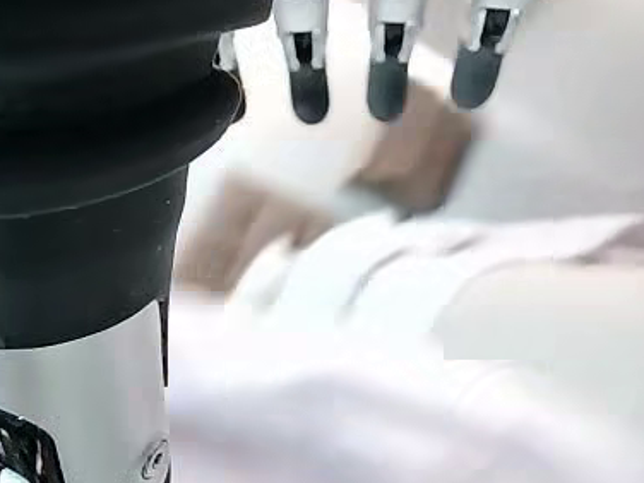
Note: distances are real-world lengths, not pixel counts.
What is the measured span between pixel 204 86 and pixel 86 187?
0.02 meters

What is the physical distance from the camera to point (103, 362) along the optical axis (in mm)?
57

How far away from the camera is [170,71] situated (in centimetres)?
5.0

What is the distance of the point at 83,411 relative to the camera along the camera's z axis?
60 millimetres

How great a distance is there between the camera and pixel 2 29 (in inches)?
1.45

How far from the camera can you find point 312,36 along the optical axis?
0.602ft

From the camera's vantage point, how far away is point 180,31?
4.6cm

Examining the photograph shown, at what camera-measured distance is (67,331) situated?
2.10 inches

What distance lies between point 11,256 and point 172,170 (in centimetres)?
1.6

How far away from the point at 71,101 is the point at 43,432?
0.04m

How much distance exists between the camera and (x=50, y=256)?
0.05 meters

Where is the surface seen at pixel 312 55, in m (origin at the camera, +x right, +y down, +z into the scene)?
(-0.003, -0.066, 0.193)

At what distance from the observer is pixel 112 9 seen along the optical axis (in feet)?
0.13

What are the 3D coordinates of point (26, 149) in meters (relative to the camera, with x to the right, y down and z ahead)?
(-0.023, -0.007, 0.041)

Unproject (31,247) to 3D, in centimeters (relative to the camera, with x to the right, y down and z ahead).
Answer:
(-2.5, 0.1, 4.6)

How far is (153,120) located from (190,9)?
10 mm
